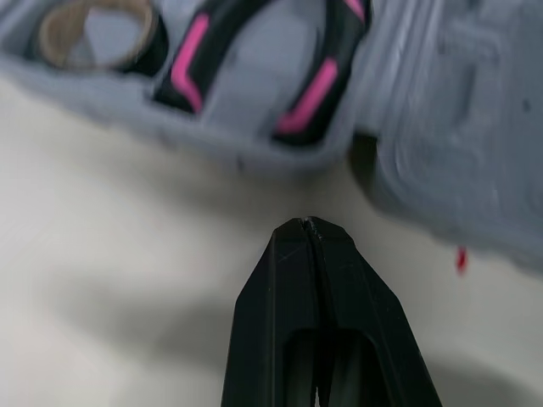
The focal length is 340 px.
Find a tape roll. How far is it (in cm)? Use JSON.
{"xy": [61, 31], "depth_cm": 11.0}
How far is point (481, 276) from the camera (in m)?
0.101
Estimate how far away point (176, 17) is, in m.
0.116
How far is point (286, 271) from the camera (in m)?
0.068
